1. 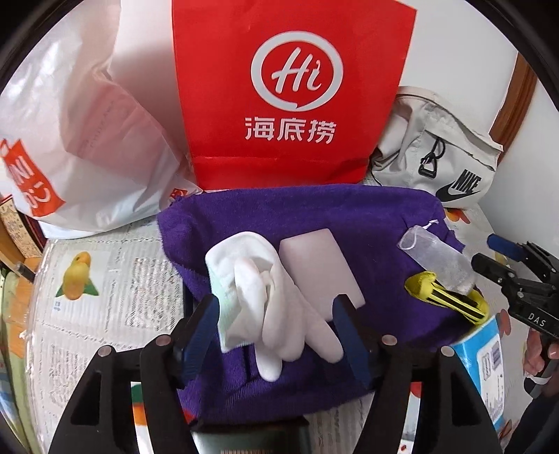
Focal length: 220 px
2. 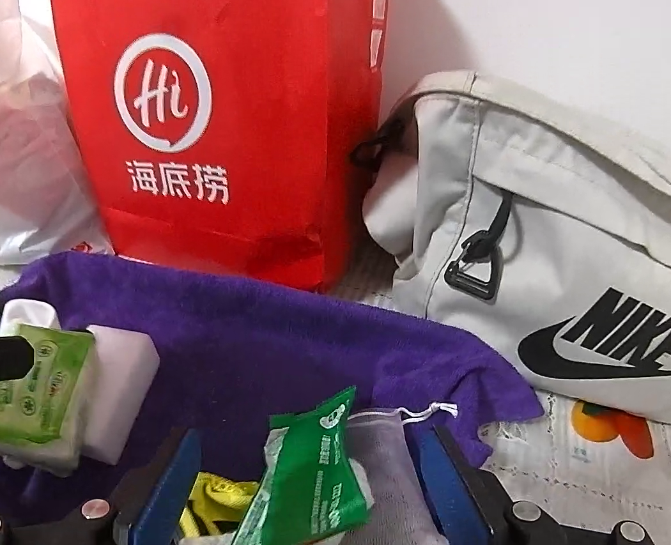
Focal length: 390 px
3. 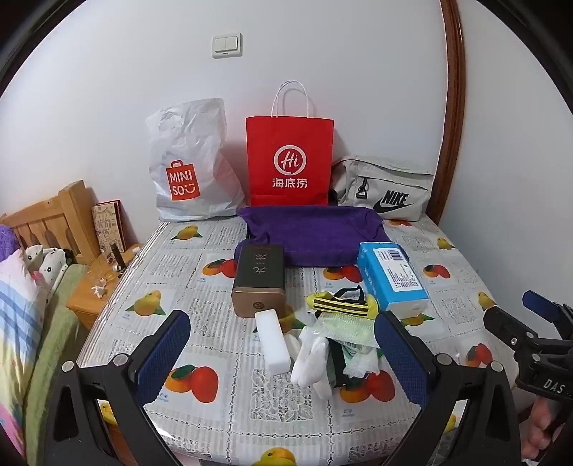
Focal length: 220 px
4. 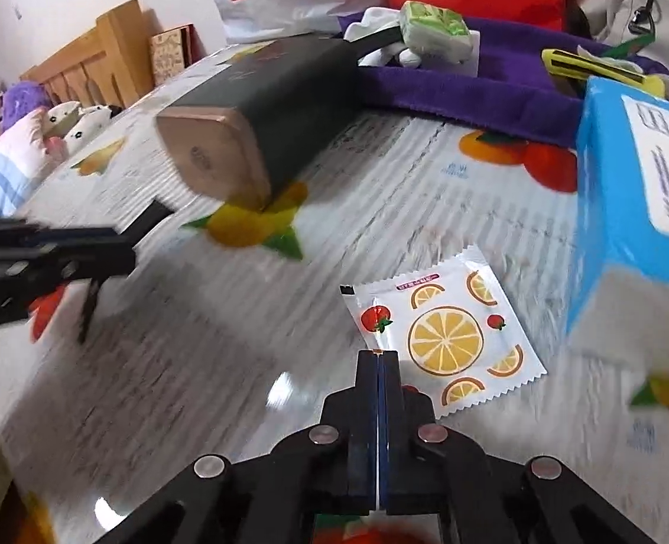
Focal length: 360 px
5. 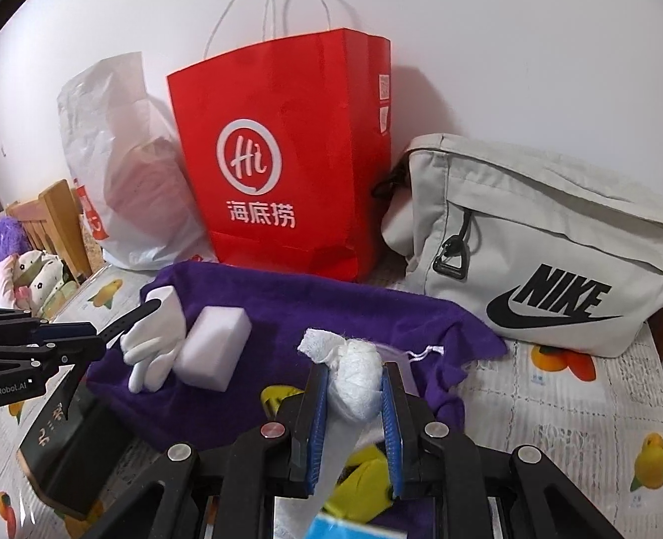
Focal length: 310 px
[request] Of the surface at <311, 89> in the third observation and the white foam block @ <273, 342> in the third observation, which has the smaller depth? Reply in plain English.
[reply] That would be the white foam block @ <273, 342> in the third observation.
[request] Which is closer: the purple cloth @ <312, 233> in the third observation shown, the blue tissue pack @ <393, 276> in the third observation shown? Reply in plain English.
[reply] The closer one is the blue tissue pack.
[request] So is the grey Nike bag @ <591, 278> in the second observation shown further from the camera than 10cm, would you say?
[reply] yes
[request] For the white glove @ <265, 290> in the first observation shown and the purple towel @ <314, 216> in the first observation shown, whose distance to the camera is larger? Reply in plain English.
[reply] the purple towel
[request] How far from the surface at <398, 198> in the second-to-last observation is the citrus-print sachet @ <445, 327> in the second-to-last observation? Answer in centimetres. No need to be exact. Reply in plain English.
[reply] It's about 8cm.
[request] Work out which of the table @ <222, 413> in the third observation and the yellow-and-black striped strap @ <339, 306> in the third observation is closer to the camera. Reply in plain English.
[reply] That would be the table.
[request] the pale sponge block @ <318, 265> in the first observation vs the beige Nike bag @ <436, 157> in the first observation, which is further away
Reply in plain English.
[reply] My answer is the beige Nike bag.
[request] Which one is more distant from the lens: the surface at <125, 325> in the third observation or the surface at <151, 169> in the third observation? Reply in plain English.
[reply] Farther: the surface at <151, 169> in the third observation
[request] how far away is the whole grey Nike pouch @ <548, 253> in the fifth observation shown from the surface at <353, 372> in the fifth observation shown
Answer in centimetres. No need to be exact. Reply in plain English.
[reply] It's about 21cm.
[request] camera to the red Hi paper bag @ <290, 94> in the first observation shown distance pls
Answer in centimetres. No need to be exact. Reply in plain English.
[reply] Looks like 17cm.
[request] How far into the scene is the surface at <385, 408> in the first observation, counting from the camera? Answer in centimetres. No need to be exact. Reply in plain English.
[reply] Estimated at 4cm.
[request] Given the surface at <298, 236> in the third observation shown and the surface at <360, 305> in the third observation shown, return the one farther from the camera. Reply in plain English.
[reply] The surface at <298, 236> in the third observation shown.
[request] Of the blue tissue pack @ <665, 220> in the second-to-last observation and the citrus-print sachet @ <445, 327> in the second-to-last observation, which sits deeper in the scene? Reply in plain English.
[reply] The farther one is the citrus-print sachet.
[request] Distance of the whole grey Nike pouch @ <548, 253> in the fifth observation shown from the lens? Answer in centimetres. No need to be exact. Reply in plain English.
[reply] Looks like 21cm.
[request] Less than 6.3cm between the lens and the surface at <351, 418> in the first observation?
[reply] no
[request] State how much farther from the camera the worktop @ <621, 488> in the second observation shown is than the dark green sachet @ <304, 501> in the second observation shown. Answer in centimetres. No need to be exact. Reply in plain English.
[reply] by 6cm
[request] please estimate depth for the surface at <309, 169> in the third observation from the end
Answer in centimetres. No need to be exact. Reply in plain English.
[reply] It's about 58cm away.
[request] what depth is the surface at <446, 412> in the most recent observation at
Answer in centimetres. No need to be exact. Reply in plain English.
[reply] Somewhere near 19cm.
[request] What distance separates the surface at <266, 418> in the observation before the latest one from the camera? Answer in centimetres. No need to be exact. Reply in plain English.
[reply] Somewhere near 13cm.
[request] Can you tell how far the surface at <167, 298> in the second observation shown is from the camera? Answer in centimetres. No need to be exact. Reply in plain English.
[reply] I'd say 27cm.
